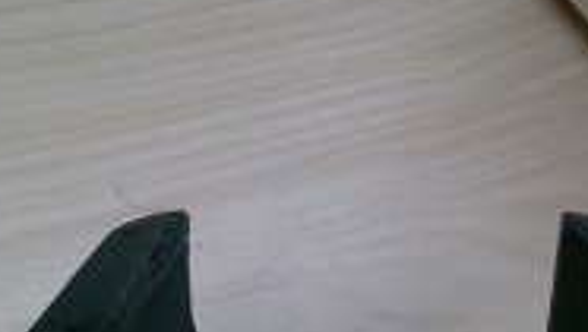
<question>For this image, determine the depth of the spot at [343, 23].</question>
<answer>21.4 cm</answer>
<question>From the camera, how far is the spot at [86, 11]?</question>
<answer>20.6 cm</answer>
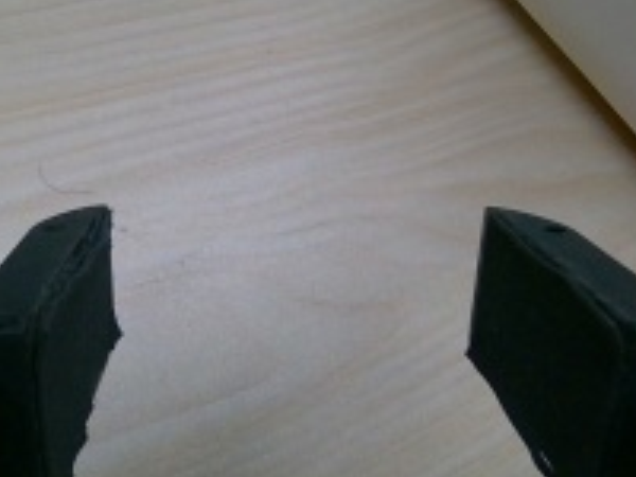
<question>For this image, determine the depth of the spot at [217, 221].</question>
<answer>16.1 cm</answer>
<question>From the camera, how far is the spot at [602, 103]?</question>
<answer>21.0 cm</answer>
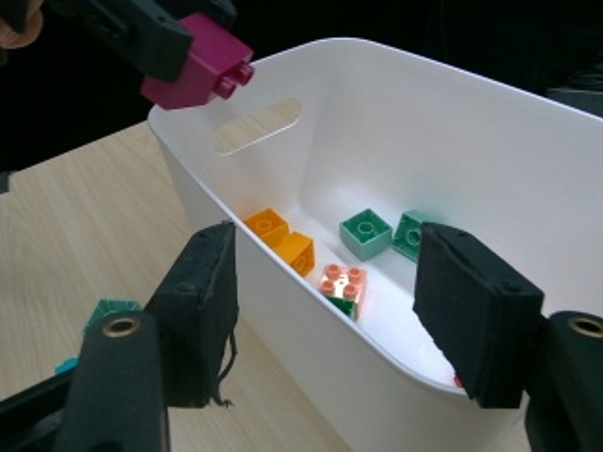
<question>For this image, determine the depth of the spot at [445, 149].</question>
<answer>30.0 cm</answer>
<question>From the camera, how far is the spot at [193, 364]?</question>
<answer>7.2 cm</answer>
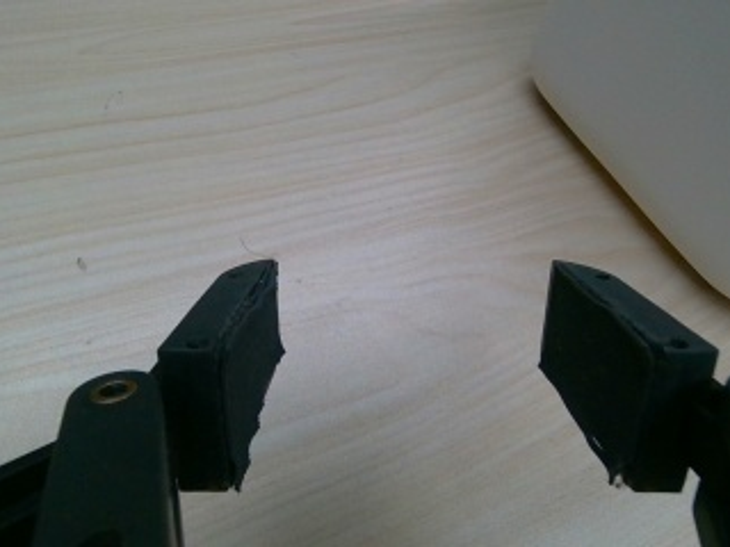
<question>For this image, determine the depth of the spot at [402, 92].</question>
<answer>22.9 cm</answer>
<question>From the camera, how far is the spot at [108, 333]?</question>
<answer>14.8 cm</answer>
